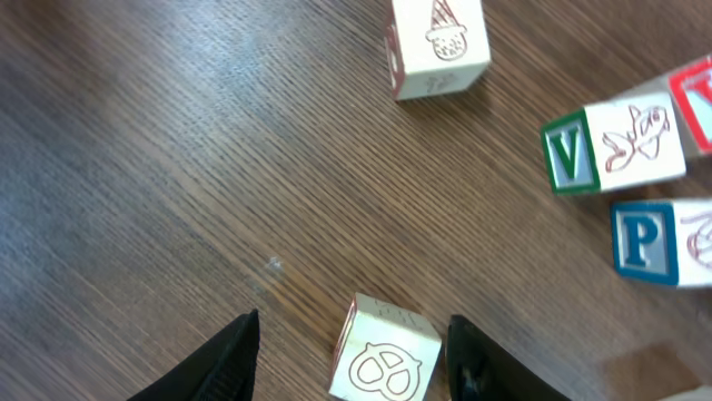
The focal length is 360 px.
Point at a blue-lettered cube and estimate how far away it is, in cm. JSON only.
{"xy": [661, 227], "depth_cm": 12.5}
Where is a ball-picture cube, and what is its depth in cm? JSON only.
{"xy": [436, 32], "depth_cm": 12.1}
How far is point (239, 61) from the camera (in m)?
0.149
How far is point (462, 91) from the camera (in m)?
0.150
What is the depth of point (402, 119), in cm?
14.9
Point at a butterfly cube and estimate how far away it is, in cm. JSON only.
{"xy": [612, 145], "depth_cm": 12.0}
